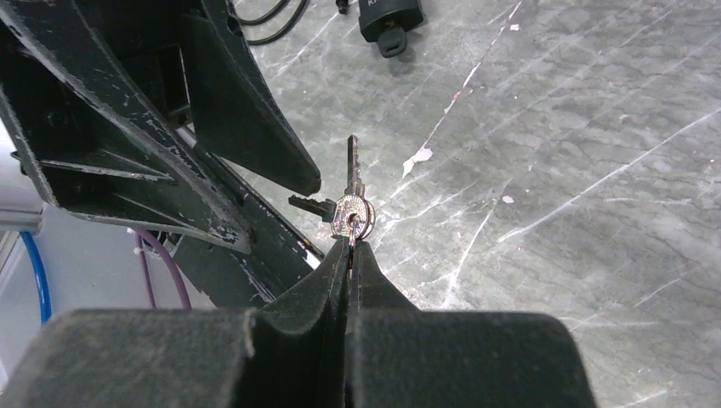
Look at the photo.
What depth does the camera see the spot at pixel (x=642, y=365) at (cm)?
23.2 cm
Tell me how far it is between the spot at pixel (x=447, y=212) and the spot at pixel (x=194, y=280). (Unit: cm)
29.6 cm
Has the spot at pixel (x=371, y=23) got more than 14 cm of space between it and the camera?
Yes
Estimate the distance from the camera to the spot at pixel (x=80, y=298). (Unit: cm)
51.7 cm
